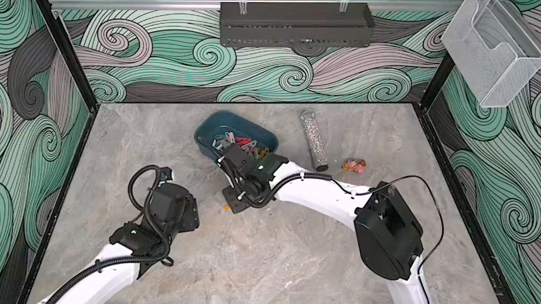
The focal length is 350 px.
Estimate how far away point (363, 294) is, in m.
0.828
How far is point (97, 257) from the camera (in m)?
0.541
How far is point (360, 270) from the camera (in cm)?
86.6
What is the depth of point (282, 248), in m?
0.902
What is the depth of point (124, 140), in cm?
113.9
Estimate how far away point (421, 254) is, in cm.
56.8
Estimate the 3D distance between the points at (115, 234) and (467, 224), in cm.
91.5
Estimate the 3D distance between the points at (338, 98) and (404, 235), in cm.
77.9
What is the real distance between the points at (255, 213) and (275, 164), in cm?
34.1
